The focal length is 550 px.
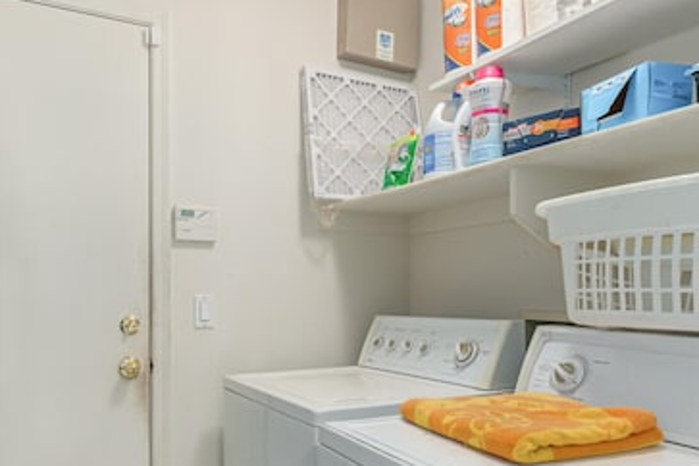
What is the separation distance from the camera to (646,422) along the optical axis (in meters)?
1.00

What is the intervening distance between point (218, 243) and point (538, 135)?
113cm

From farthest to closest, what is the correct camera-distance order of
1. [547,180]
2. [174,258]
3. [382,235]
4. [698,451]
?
[382,235] → [174,258] → [547,180] → [698,451]

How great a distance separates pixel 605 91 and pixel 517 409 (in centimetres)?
71

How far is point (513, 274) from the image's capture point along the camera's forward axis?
1.91 m

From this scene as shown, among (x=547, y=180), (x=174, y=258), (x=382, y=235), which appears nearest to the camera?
(x=547, y=180)

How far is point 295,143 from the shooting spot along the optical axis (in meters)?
2.20

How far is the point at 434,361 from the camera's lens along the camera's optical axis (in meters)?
1.77

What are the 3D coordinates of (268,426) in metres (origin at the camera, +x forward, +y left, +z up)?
(1.48, 0.23, -0.54)

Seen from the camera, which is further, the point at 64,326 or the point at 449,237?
the point at 449,237

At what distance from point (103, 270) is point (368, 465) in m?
1.22

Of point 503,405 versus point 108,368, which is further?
point 108,368

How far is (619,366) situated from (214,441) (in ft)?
4.46

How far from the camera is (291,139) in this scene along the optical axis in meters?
2.20

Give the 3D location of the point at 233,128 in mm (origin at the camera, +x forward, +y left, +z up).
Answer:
(2087, 434, 379)

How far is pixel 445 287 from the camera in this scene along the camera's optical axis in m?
2.20

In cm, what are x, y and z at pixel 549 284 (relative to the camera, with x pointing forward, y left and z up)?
(177, -61, -17)

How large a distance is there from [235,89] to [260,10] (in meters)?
0.33

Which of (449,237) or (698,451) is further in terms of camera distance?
(449,237)

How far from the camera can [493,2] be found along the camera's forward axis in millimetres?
1618

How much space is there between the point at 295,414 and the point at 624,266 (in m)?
0.80

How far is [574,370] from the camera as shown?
126 cm

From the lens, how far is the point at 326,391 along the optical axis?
1.50 m
